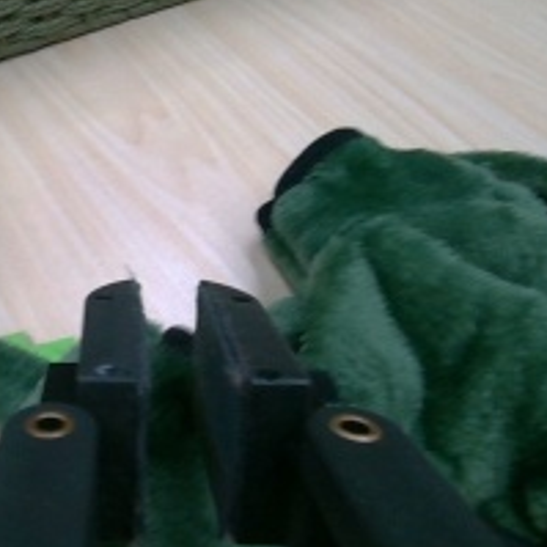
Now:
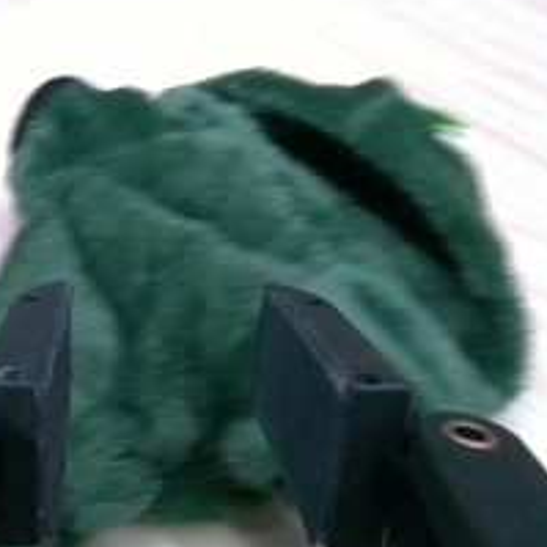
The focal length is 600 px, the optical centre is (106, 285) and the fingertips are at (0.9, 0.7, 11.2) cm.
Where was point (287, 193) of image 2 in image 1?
out of view
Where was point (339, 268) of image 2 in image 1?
out of view
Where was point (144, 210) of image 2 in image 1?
[465, 266]
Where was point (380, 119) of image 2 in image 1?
out of view
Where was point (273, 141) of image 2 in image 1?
out of view
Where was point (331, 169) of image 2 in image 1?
out of view
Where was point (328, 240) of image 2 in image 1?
out of view
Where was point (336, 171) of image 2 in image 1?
out of view
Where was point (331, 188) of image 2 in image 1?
out of view
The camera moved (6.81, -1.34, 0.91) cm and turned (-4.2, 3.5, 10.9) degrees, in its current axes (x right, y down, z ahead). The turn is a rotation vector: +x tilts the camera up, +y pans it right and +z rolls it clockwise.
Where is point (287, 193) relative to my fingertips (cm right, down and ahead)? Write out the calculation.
Same point in image 1: out of view, so can't triangulate
Depth ≈ 15.6 cm
Right of the camera = (x − centre x) × depth ÷ focal length = (287 − 106) × 15.6 ÷ 600 = 4.7 cm
Down from the camera = (y − centre y) × depth ÷ focal length = (193 − 285) × 15.6 ÷ 600 = -2.4 cm
Offset = (right, down, depth) − fingertips = (4.7, -2.4, 15.6) − (0.9, 0.7, 11.2) = (3.8, -3.1, 4.4) cm
Would the fingertips close on that exact spot? no
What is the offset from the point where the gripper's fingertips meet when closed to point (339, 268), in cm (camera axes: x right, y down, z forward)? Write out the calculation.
Same point in image 1: out of view, so can't triangulate
Depth ≈ 14.7 cm
Right of the camera = (x − centre x) × depth ÷ focal length = (339 − 106) × 14.7 ÷ 600 = 5.7 cm
Down from the camera = (y − centre y) × depth ÷ focal length = (268 − 285) × 14.7 ÷ 600 = -0.4 cm
Offset = (right, down, depth) − fingertips = (5.7, -0.4, 14.7) − (0.9, 0.7, 11.2) = (4.8, -1.1, 3.5) cm
Would the fingertips close on that exact spot? no
